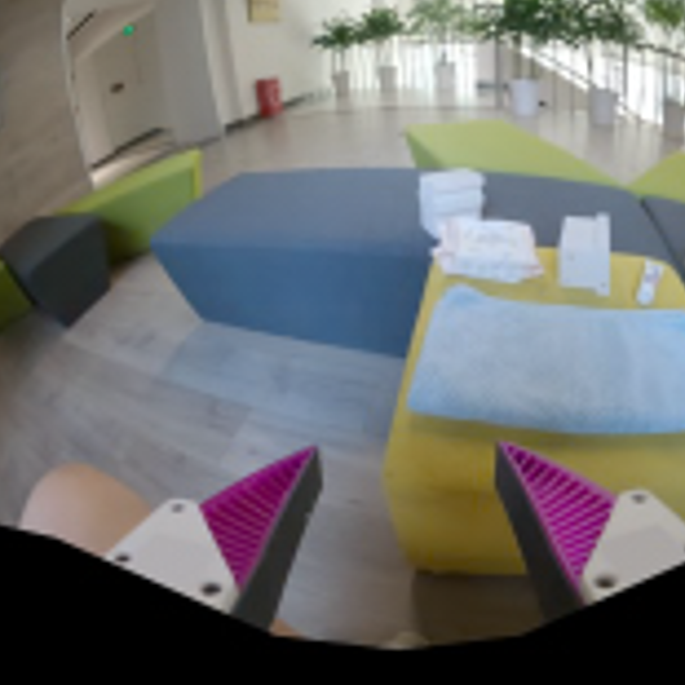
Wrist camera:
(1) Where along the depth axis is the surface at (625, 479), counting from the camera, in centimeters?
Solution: 26.5
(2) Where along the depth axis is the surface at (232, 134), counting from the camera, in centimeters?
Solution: 439.9
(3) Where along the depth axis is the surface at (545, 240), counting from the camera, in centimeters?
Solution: 64.5
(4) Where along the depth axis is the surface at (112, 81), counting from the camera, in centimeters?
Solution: 485.1
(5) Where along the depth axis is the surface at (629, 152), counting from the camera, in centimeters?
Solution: 223.1
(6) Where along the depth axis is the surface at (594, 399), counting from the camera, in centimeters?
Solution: 31.0
